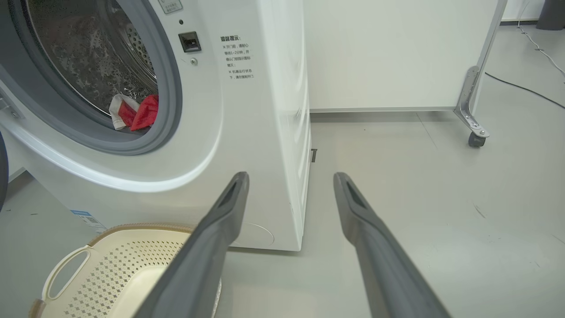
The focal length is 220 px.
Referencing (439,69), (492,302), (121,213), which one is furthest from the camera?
(439,69)

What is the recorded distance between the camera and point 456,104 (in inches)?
32.05

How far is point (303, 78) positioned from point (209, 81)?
0.36m

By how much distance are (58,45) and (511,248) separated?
1.07m

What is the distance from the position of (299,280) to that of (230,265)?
17.5 cm

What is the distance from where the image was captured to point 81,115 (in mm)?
408

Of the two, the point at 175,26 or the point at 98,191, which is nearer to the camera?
the point at 175,26

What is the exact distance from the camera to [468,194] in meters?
0.61

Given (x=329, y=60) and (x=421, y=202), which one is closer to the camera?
(x=421, y=202)

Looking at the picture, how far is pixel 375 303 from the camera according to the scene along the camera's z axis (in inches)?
2.63

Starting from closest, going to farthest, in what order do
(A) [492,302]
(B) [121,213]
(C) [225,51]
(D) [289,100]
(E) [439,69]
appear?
(C) [225,51] < (D) [289,100] < (A) [492,302] < (B) [121,213] < (E) [439,69]

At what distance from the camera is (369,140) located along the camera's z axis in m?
0.86

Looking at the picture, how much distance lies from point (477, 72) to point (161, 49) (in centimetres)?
96.2

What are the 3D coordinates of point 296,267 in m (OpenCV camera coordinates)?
(0.035, 0.219, 0.513)

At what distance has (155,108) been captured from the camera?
1.341ft

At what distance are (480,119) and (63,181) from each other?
4.517 feet

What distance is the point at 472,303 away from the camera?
0.41 meters

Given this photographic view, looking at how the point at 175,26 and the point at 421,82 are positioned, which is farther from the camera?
the point at 421,82

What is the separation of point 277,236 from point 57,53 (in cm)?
57.7

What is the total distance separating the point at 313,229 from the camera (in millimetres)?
587

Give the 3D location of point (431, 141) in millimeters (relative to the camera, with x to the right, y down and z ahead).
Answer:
(566, -125, 814)

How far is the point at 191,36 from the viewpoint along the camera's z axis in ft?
0.81

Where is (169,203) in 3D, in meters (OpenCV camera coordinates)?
(-0.229, 0.060, 0.445)
